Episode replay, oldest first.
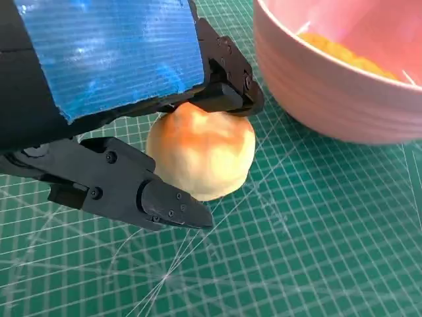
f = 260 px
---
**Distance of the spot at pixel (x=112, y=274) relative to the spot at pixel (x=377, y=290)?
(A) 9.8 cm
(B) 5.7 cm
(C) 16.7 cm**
(C)

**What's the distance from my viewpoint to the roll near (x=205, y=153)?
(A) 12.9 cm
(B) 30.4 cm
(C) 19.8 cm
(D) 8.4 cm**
(A)

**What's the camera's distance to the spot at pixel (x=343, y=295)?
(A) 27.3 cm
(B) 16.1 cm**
(B)

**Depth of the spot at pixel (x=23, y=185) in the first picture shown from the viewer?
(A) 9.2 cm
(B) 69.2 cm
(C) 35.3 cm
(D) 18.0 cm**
(D)

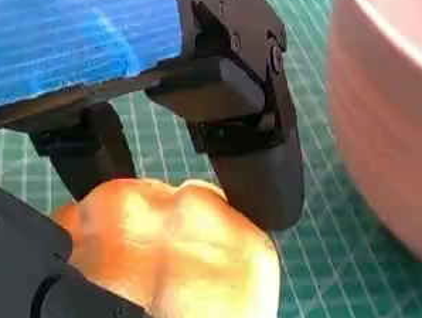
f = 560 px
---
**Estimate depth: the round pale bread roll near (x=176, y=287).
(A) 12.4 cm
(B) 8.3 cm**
(A)

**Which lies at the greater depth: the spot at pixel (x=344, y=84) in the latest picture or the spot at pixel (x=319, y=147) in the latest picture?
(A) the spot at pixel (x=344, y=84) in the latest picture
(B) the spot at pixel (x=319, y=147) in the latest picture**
(B)

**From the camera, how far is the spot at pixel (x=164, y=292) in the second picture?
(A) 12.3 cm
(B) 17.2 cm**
(A)

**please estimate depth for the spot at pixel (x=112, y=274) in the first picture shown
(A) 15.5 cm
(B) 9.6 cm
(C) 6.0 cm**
(A)

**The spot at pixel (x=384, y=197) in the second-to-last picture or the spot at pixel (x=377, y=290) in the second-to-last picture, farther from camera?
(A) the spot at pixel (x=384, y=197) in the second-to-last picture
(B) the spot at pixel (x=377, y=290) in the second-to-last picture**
(A)

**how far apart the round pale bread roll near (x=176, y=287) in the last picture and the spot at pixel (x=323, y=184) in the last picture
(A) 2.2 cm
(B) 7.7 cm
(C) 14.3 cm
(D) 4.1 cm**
(C)

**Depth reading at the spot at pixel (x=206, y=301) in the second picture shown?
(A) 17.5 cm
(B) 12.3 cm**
(B)

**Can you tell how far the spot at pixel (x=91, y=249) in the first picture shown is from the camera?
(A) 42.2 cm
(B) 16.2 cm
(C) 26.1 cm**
(B)

